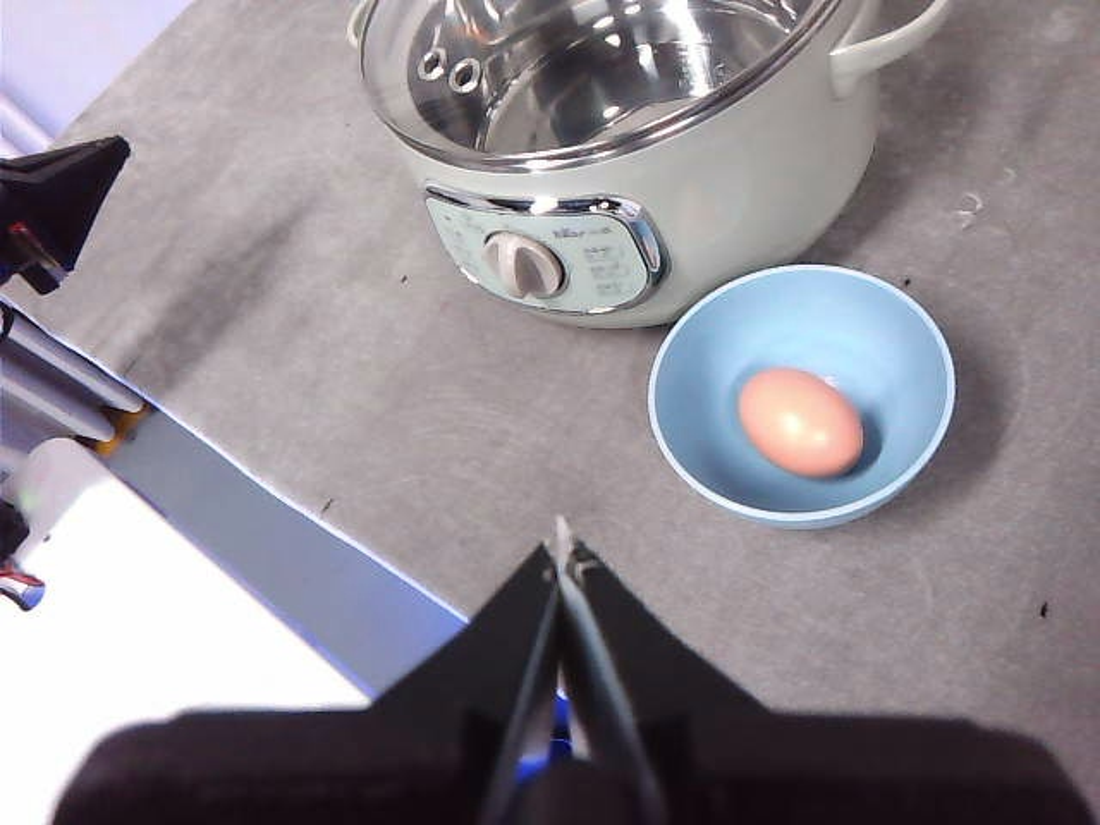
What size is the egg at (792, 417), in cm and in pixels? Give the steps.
True size ≈ 5.8 cm
Edge pixels: (744, 385), (857, 461)
Size in the image = √((857 - 744)² + (461 - 385)²) = 136 px
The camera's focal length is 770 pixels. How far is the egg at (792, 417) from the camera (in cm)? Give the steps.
Depth = focal length × true size / size in the image = 770 × 5.8 / 136 = 32.8 cm
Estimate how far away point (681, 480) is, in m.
0.38
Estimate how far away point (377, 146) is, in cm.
58.0
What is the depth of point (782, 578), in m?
0.34
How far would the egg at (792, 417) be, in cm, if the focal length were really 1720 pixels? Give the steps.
Depth = focal length × true size / size in the image = 1720 × 5.8 / 136 = 73.4 cm
